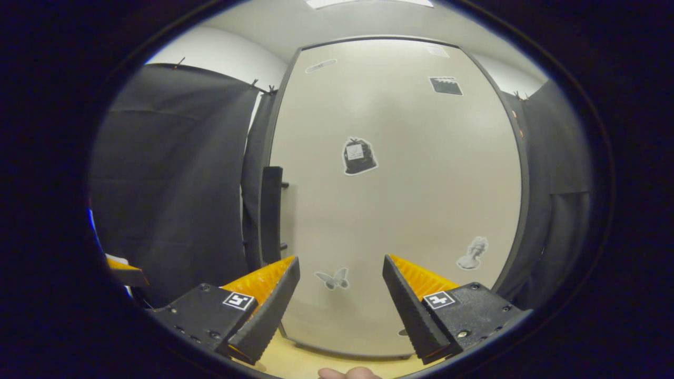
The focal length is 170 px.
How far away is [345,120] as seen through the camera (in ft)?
0.66

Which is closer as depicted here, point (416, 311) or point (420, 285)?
point (416, 311)

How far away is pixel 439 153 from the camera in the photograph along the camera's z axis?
16.3 cm

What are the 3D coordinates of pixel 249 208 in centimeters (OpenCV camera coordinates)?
(-51.3, 9.4, 88.5)

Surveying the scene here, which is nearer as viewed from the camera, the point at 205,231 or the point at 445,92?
the point at 445,92

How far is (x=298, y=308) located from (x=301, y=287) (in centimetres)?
6.4

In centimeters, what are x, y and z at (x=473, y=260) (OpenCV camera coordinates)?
(16.4, 9.2, 14.2)

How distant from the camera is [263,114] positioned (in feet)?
3.07

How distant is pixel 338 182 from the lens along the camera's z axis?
7.98 inches

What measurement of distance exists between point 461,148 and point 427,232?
11.7cm

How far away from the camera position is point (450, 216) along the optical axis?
0.16 m

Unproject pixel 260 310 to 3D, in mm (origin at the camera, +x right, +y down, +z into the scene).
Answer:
(-41, 69, 62)

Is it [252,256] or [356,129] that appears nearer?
[356,129]

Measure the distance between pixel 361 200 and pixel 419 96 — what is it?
0.17 metres

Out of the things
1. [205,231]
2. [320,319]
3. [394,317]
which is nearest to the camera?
[394,317]

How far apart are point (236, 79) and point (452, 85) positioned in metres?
1.25

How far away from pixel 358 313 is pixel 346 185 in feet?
0.70

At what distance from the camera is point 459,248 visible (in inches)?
5.95

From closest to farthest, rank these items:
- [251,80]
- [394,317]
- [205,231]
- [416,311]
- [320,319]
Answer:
[416,311] < [394,317] < [320,319] < [205,231] < [251,80]

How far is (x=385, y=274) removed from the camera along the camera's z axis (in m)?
0.13

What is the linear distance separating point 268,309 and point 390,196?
0.17 m

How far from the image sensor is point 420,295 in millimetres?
75

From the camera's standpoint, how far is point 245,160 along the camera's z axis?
927 millimetres
